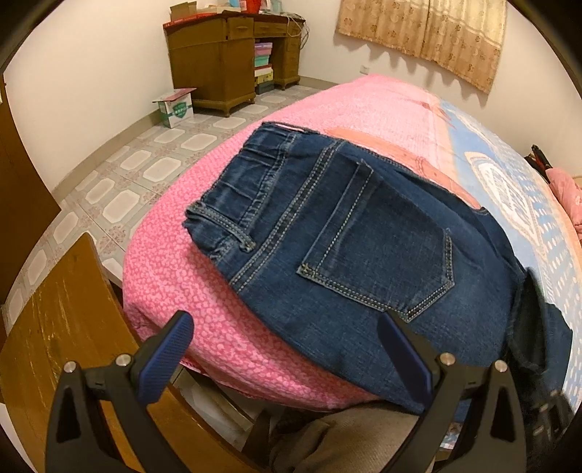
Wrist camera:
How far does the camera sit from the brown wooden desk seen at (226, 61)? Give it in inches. around 37.8 in
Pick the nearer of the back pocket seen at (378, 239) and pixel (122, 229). the back pocket seen at (378, 239)
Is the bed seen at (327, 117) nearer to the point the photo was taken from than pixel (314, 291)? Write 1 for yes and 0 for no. 0
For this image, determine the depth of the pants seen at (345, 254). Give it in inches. around 6.7 in
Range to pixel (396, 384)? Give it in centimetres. around 13.2 cm
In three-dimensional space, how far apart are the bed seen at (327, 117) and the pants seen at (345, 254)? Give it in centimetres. around 25.7 cm
